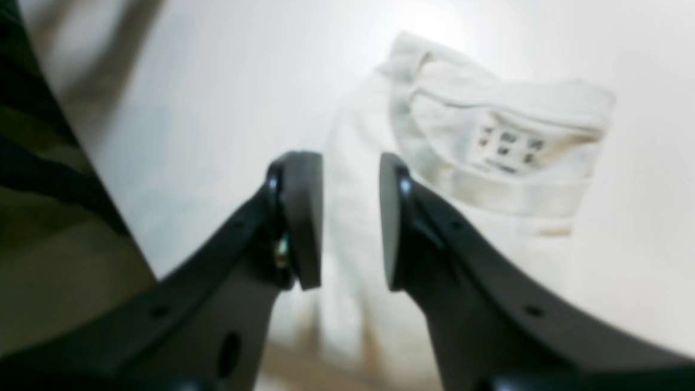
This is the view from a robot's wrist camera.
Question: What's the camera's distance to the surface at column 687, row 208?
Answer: 213 millimeters.

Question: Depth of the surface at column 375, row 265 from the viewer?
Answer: 229 millimeters.

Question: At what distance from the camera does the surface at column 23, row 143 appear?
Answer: 1113 millimeters.

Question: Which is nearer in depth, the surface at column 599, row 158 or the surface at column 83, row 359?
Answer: The surface at column 83, row 359.

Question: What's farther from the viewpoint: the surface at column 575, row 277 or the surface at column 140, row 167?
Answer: The surface at column 140, row 167.

